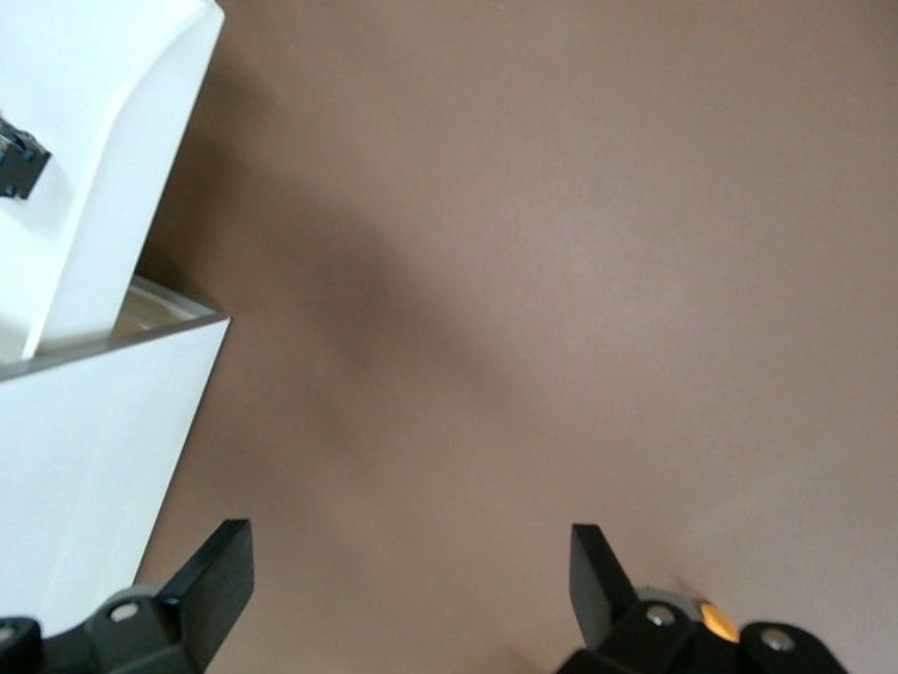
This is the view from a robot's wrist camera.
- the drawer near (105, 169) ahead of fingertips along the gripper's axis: 12cm.
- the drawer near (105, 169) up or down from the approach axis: Up.
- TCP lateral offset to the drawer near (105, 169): Left 16cm.
